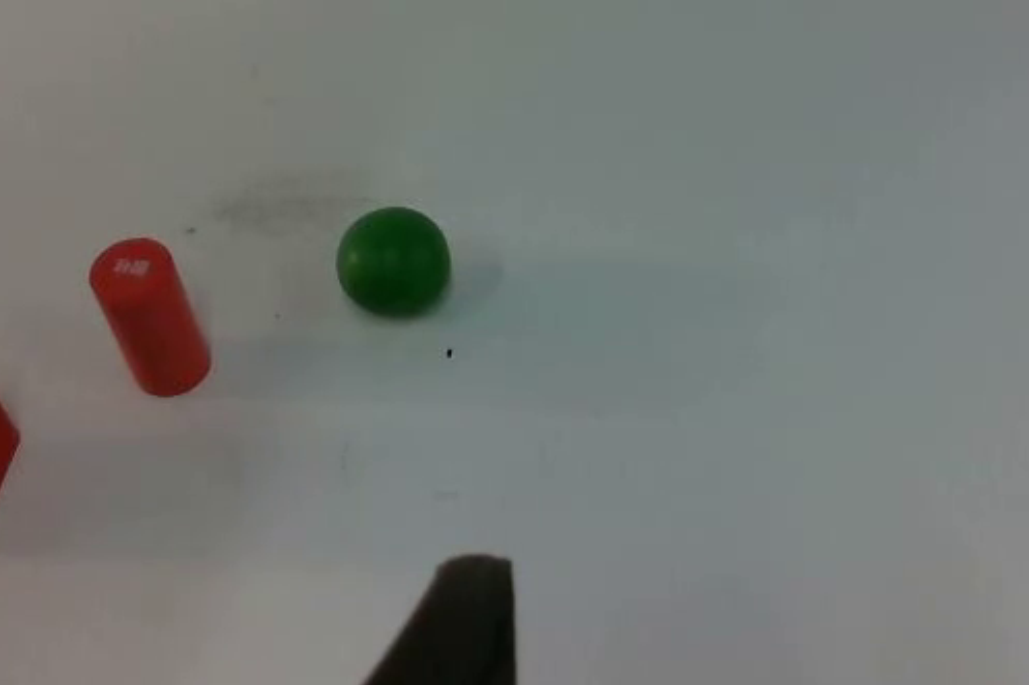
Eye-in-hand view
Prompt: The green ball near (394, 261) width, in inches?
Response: about 1.7 inches

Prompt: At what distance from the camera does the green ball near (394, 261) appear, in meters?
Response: about 0.473 meters

